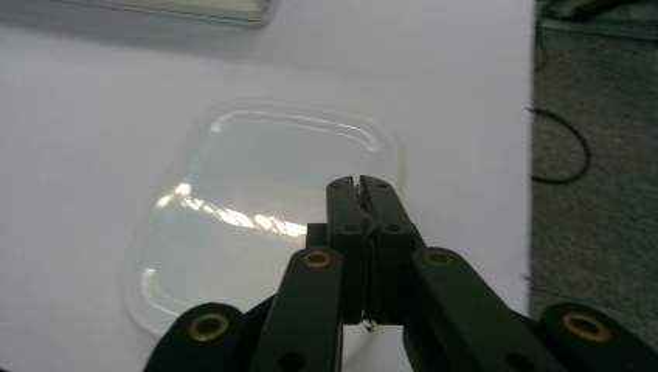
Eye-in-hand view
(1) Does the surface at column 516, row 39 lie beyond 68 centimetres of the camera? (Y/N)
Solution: N
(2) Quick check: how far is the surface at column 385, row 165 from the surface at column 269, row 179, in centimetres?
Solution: ~8.1 centimetres
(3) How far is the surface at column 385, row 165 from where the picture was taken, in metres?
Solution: ~0.232 metres
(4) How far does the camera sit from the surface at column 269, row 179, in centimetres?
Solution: ~23.4 centimetres
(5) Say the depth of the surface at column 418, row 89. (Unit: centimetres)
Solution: ~25.8 centimetres
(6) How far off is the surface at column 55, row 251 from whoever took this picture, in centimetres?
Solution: ~22.3 centimetres
